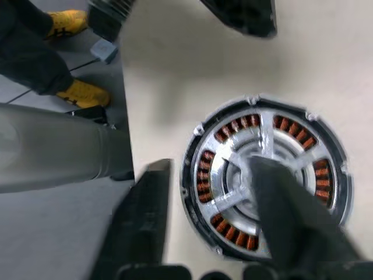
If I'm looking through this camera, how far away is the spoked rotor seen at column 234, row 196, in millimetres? 112 mm
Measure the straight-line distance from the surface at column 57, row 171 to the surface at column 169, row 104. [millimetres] 185 mm
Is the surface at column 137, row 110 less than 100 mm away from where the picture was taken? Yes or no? no
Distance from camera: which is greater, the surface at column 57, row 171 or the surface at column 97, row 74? the surface at column 97, row 74
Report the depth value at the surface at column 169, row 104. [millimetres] 158 mm
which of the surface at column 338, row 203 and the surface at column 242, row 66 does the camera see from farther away the surface at column 242, row 66
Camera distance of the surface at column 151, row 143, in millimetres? 154 mm
